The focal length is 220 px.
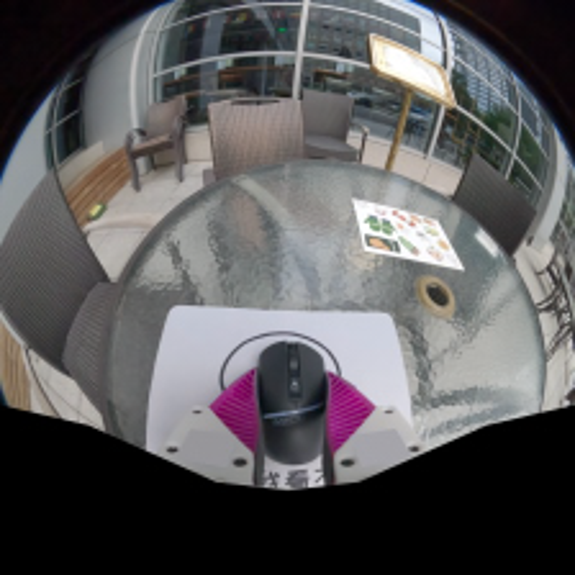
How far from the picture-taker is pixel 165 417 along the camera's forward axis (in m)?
0.167

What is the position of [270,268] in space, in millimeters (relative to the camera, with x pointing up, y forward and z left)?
(24, 290, 22)

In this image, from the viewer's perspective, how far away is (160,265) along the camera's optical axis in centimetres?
28.1

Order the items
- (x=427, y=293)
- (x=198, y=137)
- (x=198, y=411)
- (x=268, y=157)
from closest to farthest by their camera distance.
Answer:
(x=198, y=411) → (x=427, y=293) → (x=268, y=157) → (x=198, y=137)

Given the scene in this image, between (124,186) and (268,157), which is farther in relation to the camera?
(124,186)

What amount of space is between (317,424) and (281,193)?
1.288 ft

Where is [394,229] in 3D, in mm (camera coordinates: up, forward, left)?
(103, 364, -191)

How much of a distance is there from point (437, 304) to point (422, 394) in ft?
0.448

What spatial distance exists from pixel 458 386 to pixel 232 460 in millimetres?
276

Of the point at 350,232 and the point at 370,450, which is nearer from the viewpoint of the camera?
the point at 370,450

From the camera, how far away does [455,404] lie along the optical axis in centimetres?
18.2

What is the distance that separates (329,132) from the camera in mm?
1845

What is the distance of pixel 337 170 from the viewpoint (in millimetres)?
501

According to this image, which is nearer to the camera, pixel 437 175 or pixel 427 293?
pixel 427 293

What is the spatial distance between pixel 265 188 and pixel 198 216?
0.147 m

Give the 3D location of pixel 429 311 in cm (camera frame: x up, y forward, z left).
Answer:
(-3.4, 26.2, -19.4)

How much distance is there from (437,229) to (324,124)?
6.703ft

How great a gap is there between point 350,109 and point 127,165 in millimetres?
2711

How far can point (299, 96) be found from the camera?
1695 mm

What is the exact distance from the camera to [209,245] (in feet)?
1.018

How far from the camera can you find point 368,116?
2011mm

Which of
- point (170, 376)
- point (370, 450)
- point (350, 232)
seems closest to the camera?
point (370, 450)

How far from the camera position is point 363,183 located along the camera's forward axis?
468 mm
